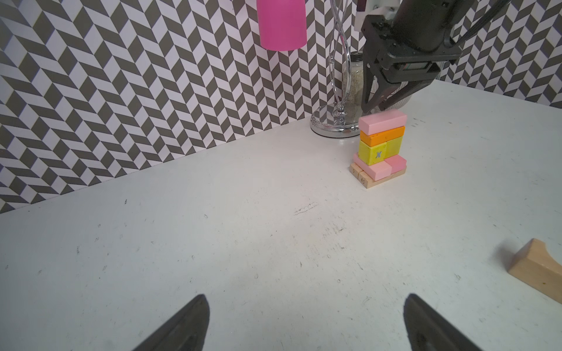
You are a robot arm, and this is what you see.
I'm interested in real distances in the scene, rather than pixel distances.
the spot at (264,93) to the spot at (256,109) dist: 42 mm
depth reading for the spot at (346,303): 199 mm
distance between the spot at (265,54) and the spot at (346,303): 493 mm
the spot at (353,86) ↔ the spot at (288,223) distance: 396 mm
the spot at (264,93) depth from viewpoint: 496 mm
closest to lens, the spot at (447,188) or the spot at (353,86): the spot at (447,188)
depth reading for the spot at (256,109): 505 mm
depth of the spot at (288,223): 280 mm
